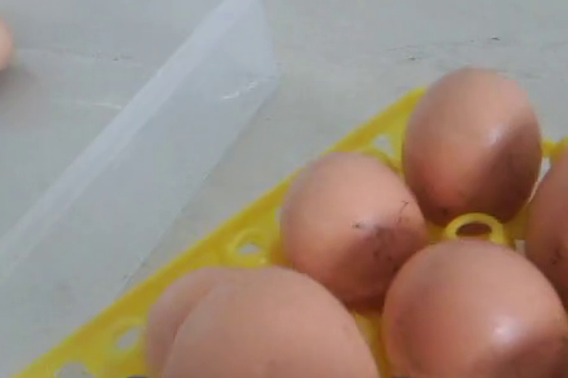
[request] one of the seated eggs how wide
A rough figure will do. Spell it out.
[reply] thirty-nine millimetres
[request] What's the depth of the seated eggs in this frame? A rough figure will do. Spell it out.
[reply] one hundred seventy-seven millimetres
